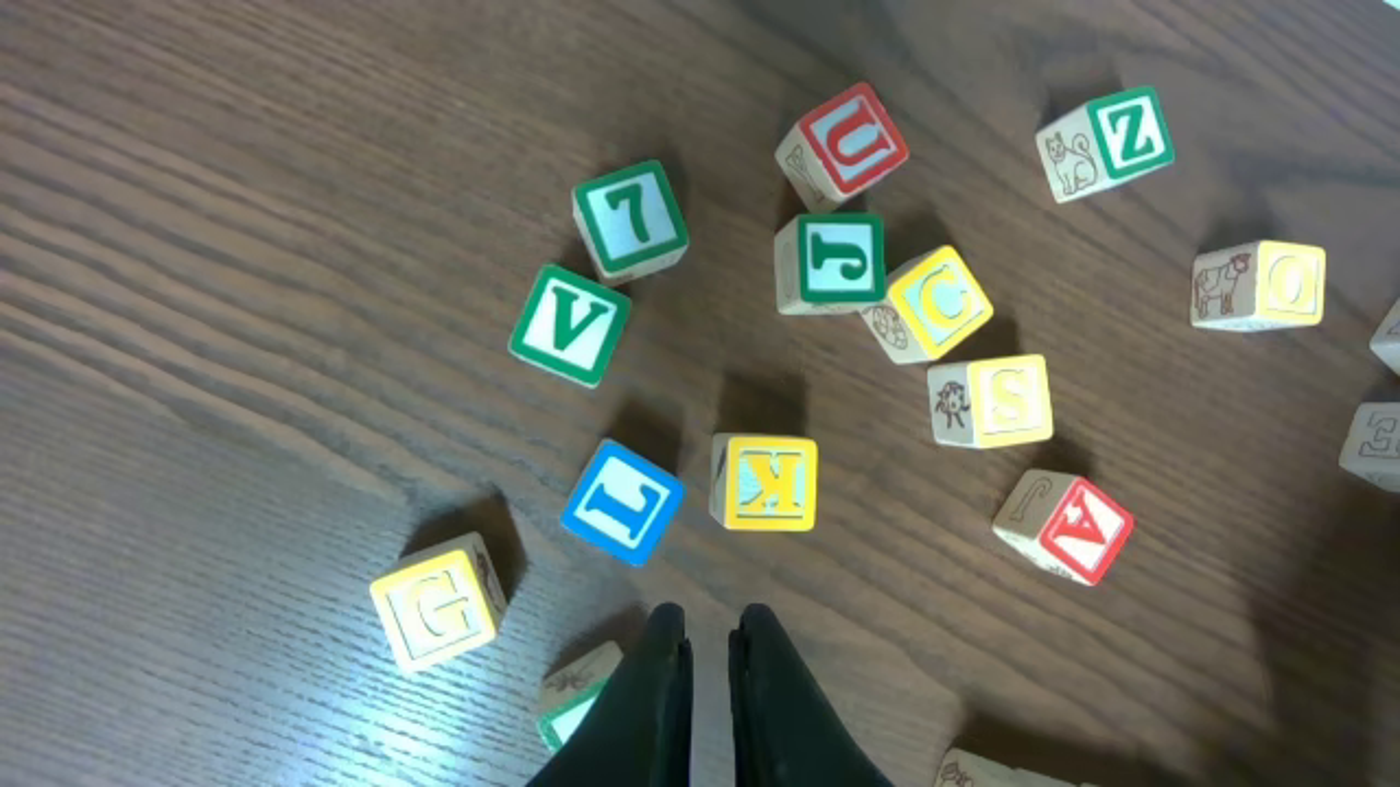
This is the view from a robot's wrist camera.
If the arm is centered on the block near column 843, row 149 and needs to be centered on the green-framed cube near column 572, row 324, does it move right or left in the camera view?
left
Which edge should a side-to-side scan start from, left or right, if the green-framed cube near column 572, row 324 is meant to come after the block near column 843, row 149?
right
